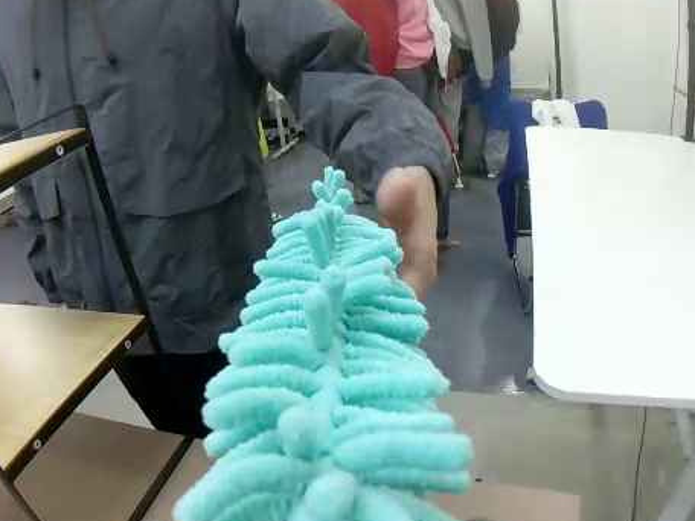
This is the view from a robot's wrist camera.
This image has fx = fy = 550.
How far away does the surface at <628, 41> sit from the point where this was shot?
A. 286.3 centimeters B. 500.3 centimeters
A.

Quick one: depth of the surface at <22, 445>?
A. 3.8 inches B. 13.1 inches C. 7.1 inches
B.

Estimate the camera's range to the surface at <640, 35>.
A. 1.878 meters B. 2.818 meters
B.

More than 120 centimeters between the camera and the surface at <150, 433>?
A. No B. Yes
A.

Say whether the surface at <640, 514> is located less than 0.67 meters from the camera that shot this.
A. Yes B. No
B.

